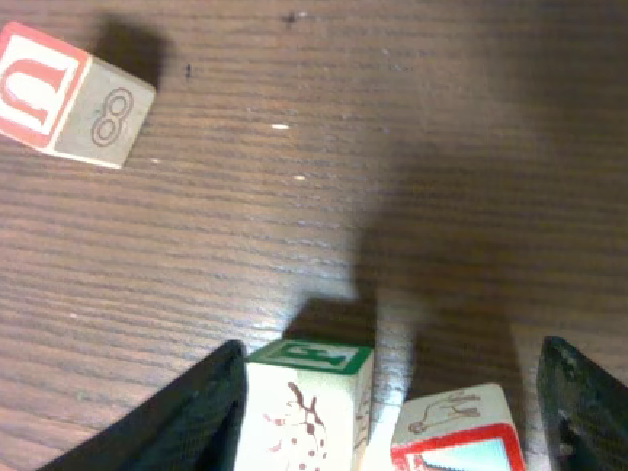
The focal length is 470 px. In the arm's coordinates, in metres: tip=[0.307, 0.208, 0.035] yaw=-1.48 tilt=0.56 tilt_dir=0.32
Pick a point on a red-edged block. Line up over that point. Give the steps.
Red-edged block: at (455, 429)
Going straight down, the gripper lands at: (407, 343)
Offset right in the image ≈ 0.014 m
Offset up in the image ≈ -0.015 m
Image right, in the arm's axes = (cos(yaw), sin(yaw)) = (cos(-1.48), sin(-1.48)) = (0.091, -0.996)
Image up, in the arm's axes = (-sin(yaw), cos(yaw)) = (0.996, 0.091)
Move = offset right · image right + offset up · image up = 0.014 · (0.091, -0.996) + (-0.015) · (0.996, 0.091) = (-0.014, -0.015) m
Goal = tip + move = (0.307, 0.208) + (-0.014, -0.015) = (0.293, 0.193) m
Length of the move = √((-0.014)² + (-0.015)²) = 0.021 m
Lined up already (within 0.02 m)? 0.021 ≥ 0.02, so no
